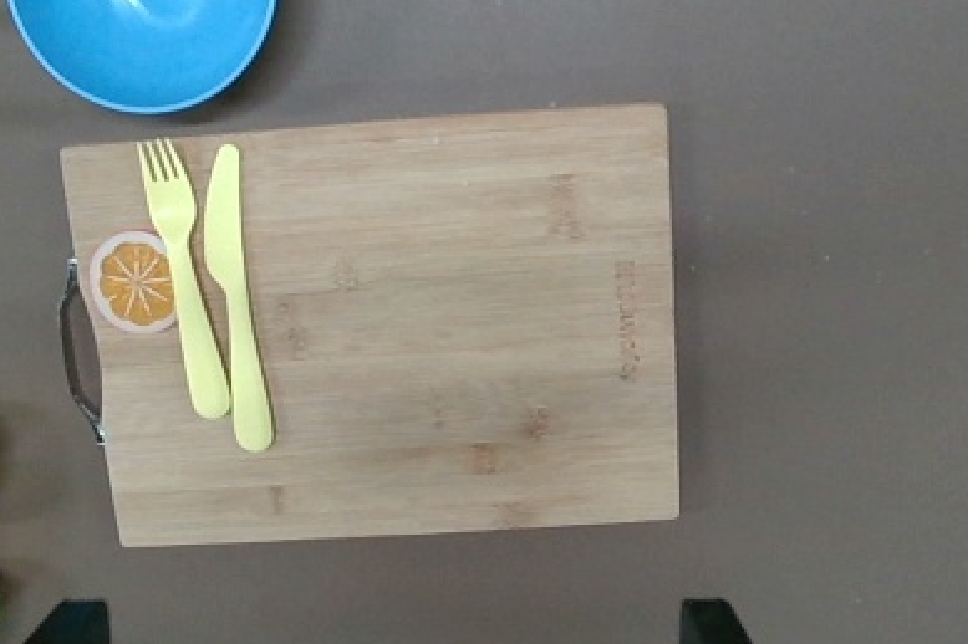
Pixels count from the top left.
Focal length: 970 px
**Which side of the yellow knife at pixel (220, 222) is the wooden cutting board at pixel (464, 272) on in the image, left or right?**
right

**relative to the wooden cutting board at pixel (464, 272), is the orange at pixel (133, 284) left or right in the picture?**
left

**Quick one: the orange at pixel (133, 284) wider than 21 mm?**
yes

